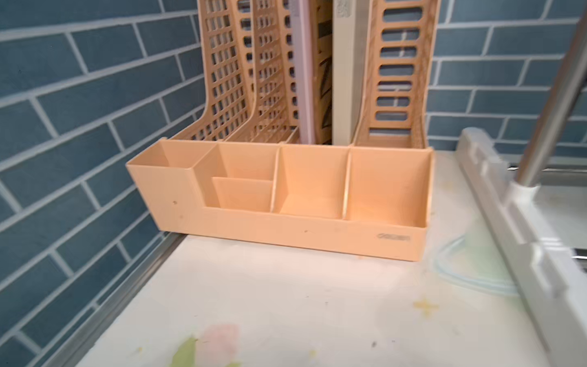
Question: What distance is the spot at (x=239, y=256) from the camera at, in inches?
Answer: 12.2 in.

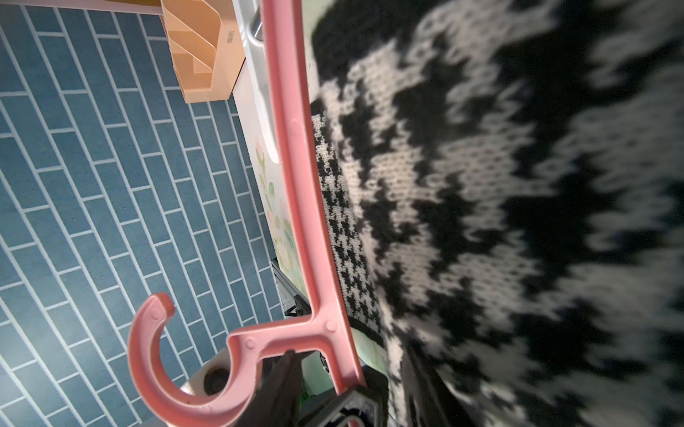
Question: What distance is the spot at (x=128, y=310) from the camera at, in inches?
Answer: 22.3 in.

